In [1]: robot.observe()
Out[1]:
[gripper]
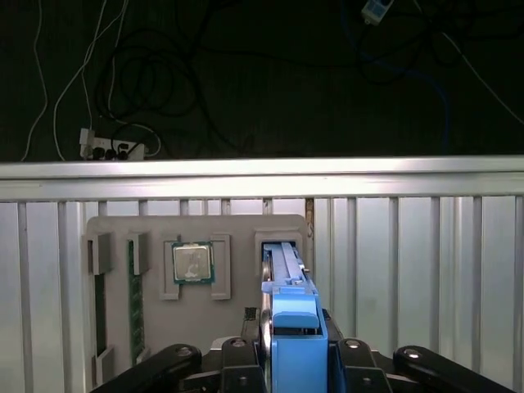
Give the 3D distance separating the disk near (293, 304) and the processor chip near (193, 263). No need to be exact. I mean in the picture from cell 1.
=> 181 mm
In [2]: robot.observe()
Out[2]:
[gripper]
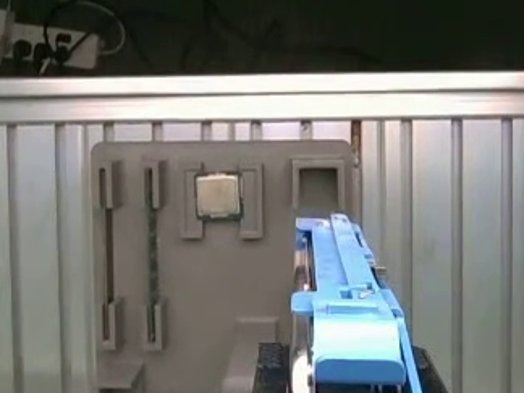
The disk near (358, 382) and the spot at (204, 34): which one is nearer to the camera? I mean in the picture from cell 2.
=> the disk near (358, 382)
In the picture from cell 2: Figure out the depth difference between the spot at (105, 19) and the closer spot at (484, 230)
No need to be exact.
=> 813 mm
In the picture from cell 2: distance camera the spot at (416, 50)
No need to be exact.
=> 1302 mm
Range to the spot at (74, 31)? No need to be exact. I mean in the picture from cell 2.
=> 1324 mm
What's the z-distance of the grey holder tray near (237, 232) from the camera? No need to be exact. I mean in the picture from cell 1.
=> 301 mm
